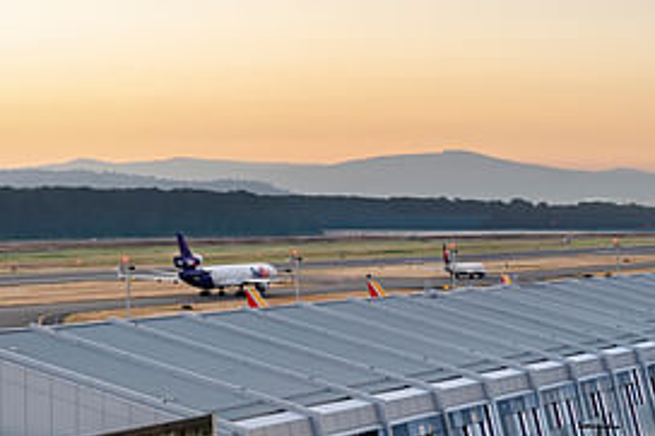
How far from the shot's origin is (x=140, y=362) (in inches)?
2378

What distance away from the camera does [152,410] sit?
5221 centimetres

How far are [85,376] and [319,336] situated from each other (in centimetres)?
2100

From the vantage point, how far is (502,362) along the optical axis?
73073 mm

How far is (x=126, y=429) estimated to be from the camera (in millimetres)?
47500

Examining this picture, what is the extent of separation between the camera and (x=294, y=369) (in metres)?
65.0

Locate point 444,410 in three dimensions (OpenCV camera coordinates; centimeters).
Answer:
(523, 864, 6278)

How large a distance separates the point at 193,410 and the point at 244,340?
17.4m

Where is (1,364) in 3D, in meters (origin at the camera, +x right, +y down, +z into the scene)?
(-12.56, 5.69, 54.89)

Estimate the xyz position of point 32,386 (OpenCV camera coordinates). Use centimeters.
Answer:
(-1130, 649, 5454)

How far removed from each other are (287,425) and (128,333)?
1553 cm

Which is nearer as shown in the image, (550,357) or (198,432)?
(198,432)

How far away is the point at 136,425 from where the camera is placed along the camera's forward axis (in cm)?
5256

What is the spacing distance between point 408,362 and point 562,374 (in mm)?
9315

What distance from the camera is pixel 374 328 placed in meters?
78.9

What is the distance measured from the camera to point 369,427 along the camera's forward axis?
190ft

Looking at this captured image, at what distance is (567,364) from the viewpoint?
246 ft

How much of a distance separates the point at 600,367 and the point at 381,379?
61.2ft

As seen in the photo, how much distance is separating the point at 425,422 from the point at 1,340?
18.4 meters
